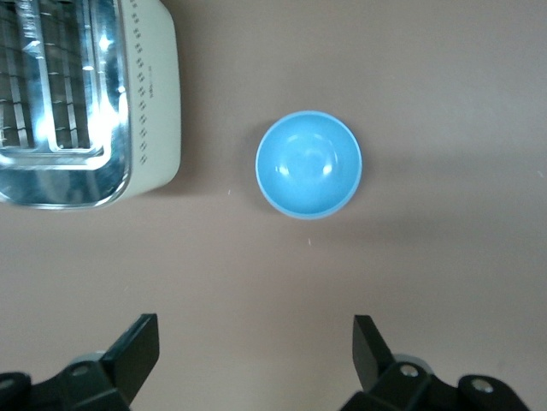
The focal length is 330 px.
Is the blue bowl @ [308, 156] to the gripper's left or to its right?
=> right
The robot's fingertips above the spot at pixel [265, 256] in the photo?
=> no
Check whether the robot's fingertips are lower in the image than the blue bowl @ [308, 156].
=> yes
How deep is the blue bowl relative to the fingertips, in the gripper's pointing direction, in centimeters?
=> 29.8
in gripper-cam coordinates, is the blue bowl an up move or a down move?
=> up
